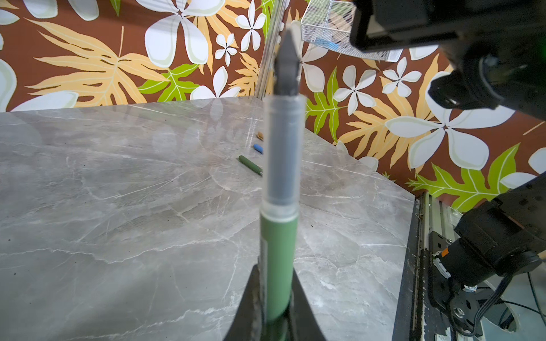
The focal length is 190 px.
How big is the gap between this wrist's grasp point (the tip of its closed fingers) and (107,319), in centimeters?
21.2

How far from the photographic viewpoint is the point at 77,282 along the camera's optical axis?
207 mm

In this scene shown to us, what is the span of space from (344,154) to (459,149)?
11.79 inches

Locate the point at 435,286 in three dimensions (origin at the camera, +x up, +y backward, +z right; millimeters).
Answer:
(-188, -328, 281)

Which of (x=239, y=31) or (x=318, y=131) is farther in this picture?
(x=318, y=131)

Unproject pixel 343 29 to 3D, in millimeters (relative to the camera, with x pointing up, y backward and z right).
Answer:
(416, -610, 227)

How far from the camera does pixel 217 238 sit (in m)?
0.291

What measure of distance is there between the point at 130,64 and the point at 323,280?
61.1cm

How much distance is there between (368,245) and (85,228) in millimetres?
455

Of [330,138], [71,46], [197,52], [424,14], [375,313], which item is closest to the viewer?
[424,14]

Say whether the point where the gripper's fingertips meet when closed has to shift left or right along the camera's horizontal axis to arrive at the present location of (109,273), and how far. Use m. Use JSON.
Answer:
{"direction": "left", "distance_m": 0.186}

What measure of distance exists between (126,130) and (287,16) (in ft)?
2.167

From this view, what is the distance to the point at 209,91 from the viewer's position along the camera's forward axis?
685mm

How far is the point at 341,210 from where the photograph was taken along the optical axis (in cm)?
42.7

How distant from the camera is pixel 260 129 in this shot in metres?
0.616

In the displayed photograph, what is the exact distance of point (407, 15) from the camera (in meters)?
0.072

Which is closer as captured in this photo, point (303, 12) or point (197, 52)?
point (197, 52)

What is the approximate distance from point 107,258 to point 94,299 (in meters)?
0.042

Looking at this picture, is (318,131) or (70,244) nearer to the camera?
(70,244)

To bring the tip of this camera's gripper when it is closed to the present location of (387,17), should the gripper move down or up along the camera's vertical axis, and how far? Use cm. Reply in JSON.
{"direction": "up", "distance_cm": 10.7}

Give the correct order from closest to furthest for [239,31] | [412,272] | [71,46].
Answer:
[412,272], [71,46], [239,31]

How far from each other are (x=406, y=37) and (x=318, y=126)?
0.705 meters

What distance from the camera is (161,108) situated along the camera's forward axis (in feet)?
1.755

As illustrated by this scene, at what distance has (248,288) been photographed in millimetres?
76

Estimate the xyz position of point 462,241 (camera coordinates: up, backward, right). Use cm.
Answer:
(-11.9, -33.5, 33.4)

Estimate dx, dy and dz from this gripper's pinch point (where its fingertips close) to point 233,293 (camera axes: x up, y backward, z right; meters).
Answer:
(-0.097, -0.148, -0.048)

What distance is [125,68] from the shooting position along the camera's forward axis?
46.8 cm
